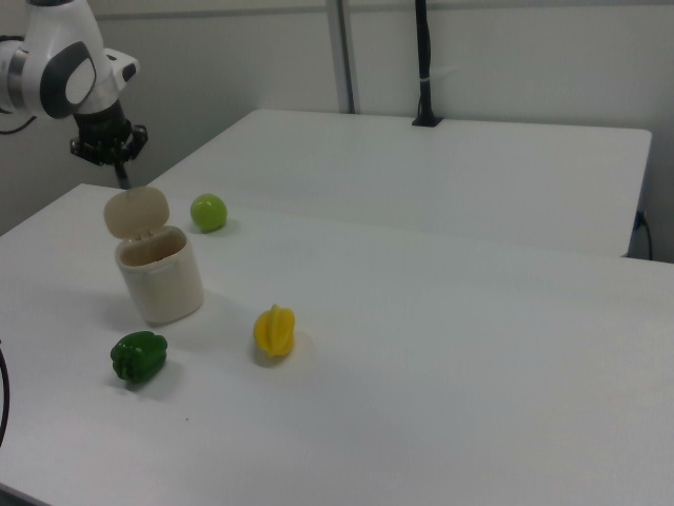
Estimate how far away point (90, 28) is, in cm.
89.4
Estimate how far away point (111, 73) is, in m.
0.969
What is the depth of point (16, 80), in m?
0.832
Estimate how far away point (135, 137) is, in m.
1.091
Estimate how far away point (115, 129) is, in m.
1.033
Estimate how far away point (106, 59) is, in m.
0.961
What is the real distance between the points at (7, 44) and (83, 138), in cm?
22.7
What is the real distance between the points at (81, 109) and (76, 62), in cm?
12.6
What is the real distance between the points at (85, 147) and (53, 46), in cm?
25.8
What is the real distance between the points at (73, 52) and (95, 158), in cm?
26.3
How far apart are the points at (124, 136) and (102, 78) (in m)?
0.139
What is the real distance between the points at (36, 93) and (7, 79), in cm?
4.1
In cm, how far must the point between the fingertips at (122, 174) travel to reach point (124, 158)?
5.2
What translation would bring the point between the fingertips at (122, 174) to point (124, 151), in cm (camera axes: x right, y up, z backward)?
1.7, 3.6, 3.9
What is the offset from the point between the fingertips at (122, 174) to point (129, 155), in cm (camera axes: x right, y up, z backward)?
2.6, 2.7, 4.6
